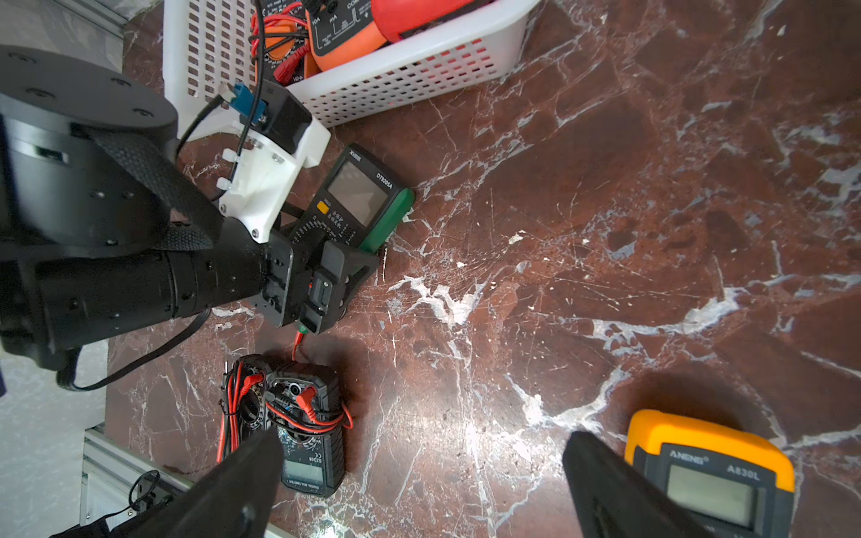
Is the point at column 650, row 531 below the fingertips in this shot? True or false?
True.

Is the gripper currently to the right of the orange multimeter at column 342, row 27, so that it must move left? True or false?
True.

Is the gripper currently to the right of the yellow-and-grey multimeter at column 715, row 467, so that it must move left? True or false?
False.

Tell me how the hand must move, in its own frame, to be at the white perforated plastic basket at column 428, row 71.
That's 0 cm to the right, 11 cm up and 20 cm forward.

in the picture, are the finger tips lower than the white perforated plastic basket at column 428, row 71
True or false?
True.

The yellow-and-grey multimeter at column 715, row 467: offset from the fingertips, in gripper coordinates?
The TCP reaches the yellow-and-grey multimeter at column 715, row 467 after a tool-frame translation of 16 cm to the right, 8 cm down and 4 cm forward.

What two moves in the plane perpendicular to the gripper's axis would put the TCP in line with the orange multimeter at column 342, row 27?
Aligning the claw with the orange multimeter at column 342, row 27 in the gripper frame takes 6 cm to the left and 14 cm up.

